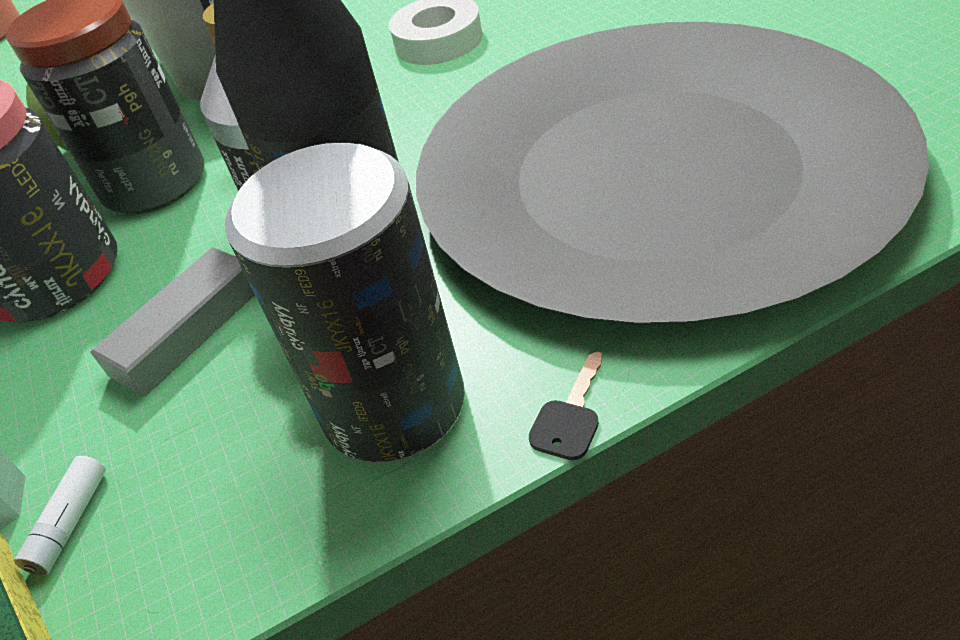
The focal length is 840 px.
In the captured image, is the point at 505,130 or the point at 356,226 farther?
the point at 505,130

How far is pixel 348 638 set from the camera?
130.2 cm

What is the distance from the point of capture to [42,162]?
0.421 metres

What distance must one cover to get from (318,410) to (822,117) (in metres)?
0.315

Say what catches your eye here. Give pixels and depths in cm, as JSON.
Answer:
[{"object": "plate", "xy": [672, 171], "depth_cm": 45.5}]

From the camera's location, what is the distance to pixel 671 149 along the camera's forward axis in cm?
46.8

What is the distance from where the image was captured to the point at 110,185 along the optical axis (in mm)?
495

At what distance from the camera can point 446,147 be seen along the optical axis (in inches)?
19.00

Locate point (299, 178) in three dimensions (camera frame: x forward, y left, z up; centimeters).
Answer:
(29.8, 6.4, 5.0)

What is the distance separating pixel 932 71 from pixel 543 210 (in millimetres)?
247

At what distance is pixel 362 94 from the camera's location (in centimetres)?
33.3

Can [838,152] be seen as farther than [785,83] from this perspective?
No

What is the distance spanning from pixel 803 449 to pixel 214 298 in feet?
3.978

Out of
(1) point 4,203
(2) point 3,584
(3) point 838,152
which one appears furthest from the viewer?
(3) point 838,152

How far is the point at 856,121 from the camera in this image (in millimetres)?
444

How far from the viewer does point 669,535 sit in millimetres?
1334

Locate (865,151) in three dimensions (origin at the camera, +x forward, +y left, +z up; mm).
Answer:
(427, -197, 86)

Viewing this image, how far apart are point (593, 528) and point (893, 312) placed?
1.028 metres
